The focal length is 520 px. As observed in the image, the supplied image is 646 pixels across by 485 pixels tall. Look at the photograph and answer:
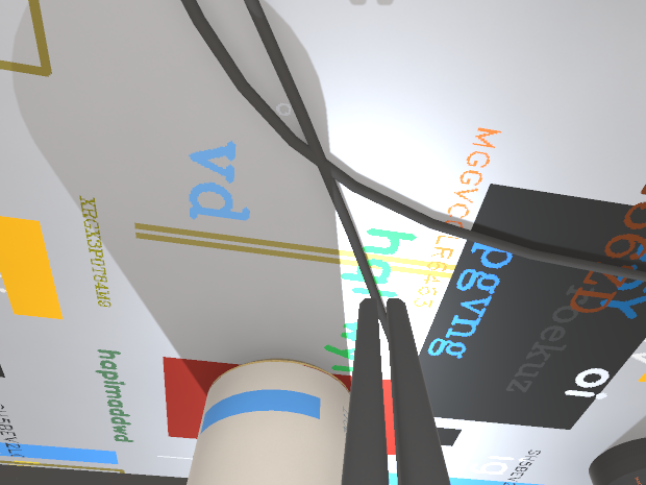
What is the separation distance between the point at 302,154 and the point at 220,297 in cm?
7.3

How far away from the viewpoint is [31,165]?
0.547ft

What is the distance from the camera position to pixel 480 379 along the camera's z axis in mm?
231

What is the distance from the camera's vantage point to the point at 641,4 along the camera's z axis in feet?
0.42

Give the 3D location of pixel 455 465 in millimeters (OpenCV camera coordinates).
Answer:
(73, 122, 280)

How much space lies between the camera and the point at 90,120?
15.6cm

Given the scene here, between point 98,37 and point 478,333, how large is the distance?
0.17m

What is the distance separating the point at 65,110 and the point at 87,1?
0.109 ft

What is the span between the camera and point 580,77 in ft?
0.47

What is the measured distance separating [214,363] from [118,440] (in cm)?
8.5

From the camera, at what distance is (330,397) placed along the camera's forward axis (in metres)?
0.21

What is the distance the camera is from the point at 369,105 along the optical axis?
15.0 cm

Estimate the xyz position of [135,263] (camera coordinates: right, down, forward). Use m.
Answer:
(-0.067, 0.007, 0.192)

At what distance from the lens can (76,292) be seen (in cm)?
20.2

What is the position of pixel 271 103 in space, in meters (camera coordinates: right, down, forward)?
(-0.015, -0.040, 0.151)

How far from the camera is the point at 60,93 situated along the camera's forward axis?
5.95 inches
